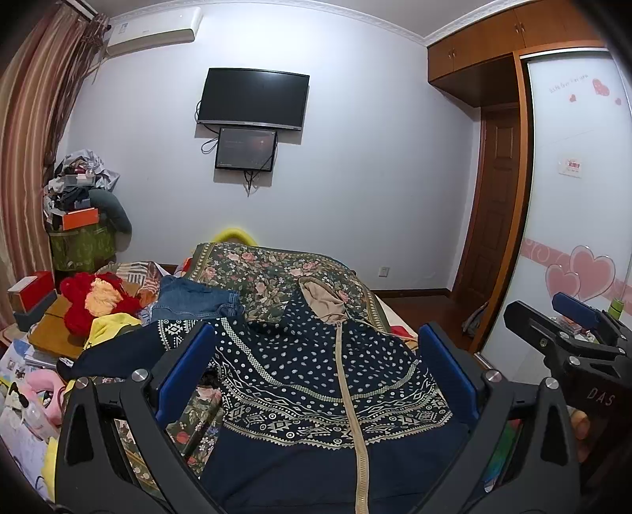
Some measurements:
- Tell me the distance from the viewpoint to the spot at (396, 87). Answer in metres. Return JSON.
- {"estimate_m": 1.568}
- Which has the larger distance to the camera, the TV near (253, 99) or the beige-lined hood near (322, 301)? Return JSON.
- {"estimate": "TV"}
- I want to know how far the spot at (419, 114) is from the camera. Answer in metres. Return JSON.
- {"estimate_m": 1.682}
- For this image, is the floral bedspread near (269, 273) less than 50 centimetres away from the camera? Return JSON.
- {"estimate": false}
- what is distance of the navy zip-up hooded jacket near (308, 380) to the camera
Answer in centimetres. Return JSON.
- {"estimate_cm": 44.3}
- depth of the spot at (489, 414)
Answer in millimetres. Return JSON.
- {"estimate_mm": 49}
